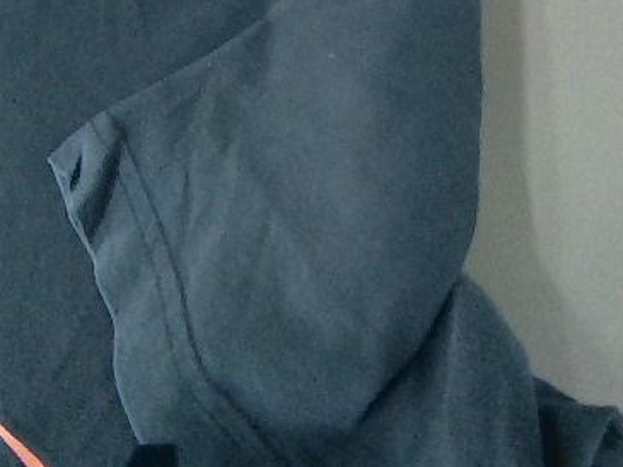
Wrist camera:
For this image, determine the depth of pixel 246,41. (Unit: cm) roughly 23.8cm
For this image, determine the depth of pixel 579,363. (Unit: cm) roughly 20.5cm
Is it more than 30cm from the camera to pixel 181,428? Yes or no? no
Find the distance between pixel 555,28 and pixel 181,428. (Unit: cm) roughly 15.1cm
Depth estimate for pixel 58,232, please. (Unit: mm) roughly 250mm
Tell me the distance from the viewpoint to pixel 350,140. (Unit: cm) roughly 20.5cm
